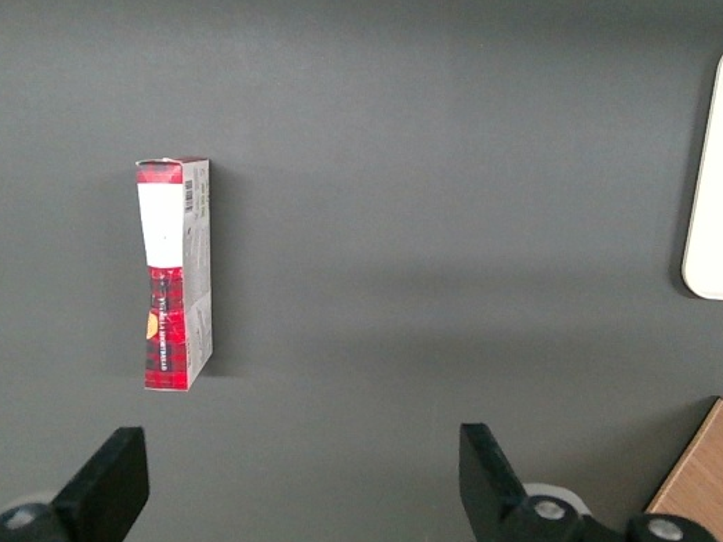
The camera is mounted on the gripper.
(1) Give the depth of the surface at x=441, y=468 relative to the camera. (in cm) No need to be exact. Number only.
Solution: 61
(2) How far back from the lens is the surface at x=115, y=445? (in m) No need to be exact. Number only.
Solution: 0.13
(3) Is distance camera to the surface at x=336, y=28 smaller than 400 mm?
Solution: nope
